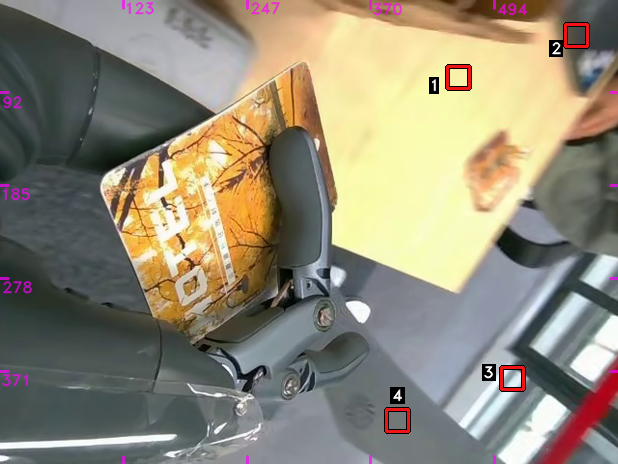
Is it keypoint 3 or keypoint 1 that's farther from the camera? Keypoint 3.
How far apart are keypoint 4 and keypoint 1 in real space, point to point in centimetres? Roughly 91 centimetres.
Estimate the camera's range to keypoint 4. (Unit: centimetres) Roughly 103 centimetres.
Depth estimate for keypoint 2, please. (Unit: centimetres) Roughly 40 centimetres.
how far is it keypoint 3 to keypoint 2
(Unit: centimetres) Roughly 298 centimetres.
